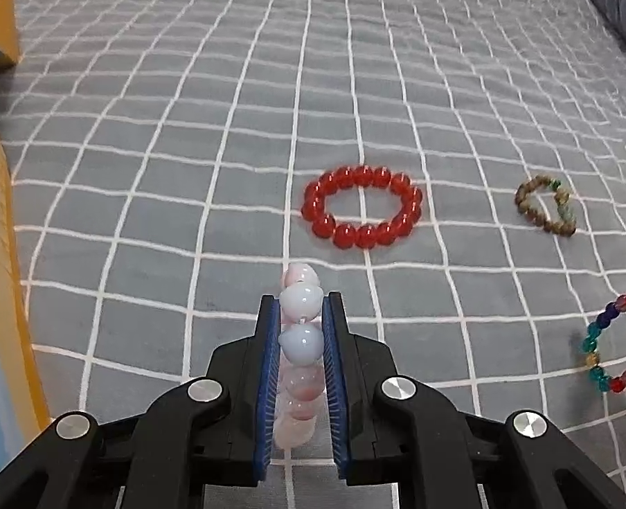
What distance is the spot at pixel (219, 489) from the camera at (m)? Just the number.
0.17

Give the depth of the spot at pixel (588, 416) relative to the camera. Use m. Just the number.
0.20

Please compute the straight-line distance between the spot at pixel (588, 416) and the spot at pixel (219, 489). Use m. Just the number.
0.21

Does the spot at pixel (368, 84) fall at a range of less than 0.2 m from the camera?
no

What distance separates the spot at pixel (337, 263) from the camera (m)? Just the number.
0.24

